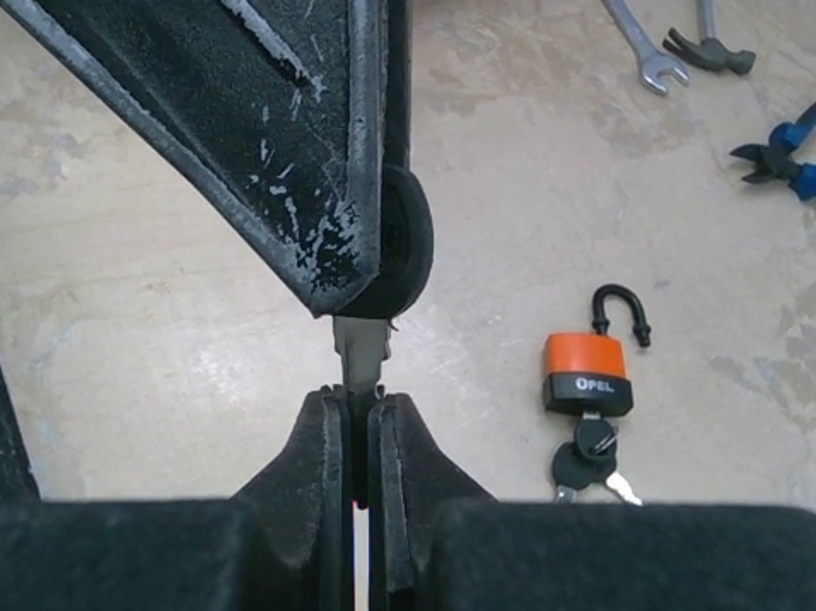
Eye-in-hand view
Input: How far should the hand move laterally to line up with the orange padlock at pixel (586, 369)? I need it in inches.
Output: 4.6 to the right
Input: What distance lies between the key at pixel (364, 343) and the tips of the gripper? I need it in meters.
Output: 0.019
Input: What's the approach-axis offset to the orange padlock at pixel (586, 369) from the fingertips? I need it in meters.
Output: 0.146
